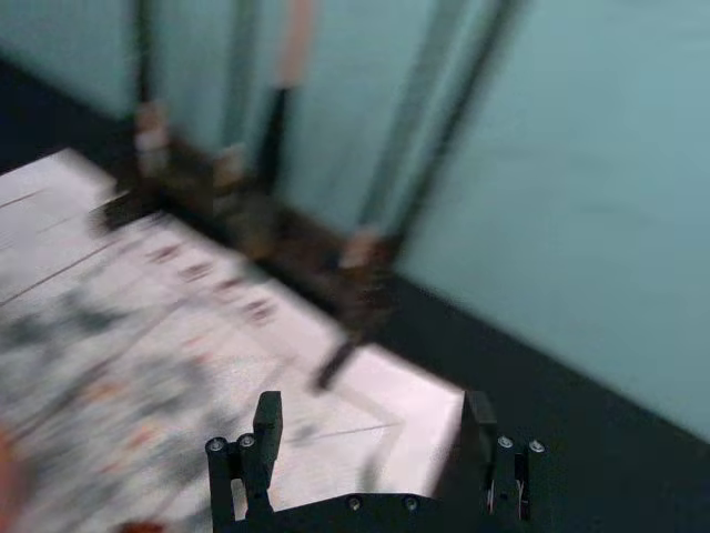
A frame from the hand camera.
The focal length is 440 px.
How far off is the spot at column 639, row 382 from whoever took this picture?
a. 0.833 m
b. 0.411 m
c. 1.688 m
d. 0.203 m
b.
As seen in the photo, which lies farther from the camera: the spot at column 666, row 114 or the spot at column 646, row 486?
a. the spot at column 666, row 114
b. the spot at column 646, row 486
b.
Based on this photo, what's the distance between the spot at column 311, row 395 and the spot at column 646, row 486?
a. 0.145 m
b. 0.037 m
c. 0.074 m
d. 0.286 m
d.
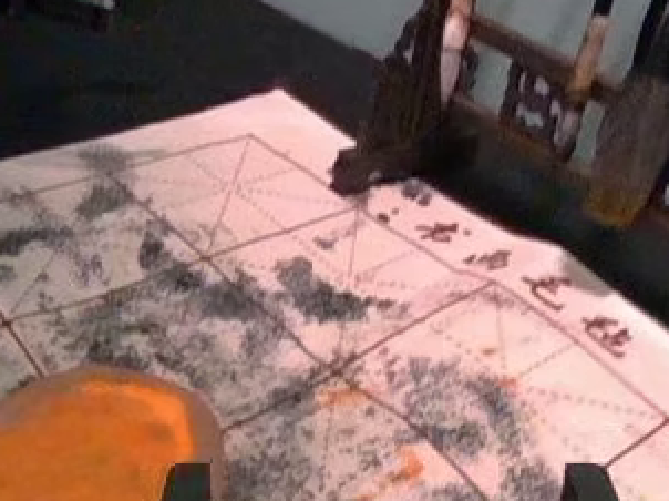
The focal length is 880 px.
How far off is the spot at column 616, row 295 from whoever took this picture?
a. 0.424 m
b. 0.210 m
a.
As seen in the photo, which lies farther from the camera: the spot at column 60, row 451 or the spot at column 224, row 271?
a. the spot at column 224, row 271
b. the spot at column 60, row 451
a.
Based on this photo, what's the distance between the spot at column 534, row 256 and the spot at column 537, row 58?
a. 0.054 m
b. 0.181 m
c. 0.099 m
c.
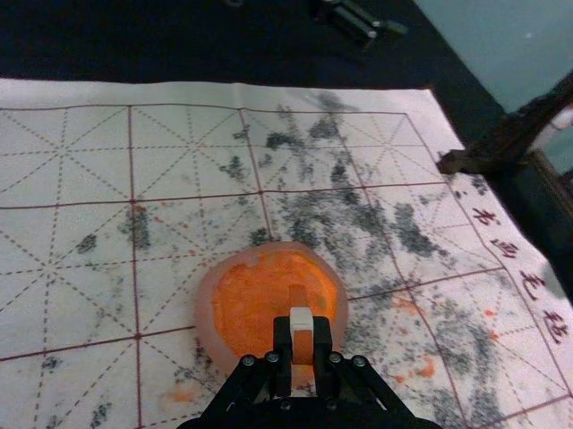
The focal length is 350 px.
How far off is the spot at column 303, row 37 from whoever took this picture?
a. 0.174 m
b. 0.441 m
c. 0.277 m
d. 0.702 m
b.
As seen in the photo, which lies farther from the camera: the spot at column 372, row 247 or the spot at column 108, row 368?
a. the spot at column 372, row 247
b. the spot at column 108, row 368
a.
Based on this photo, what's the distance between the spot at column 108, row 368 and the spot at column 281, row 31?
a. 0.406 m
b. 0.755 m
a.
